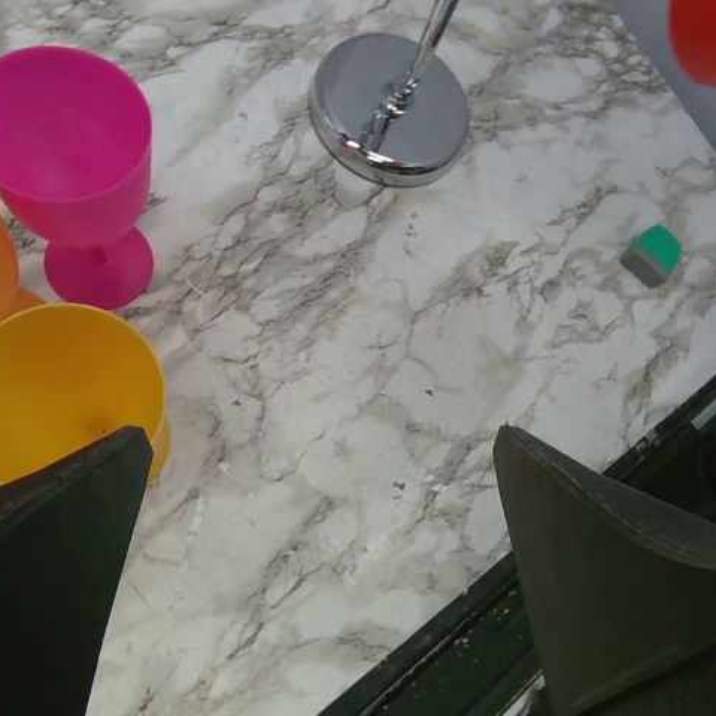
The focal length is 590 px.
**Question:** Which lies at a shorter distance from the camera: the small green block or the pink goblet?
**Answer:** pink goblet

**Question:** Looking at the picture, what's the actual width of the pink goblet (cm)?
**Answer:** 7.7

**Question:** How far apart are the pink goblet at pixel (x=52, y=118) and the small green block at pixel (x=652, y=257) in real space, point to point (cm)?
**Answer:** 50.4

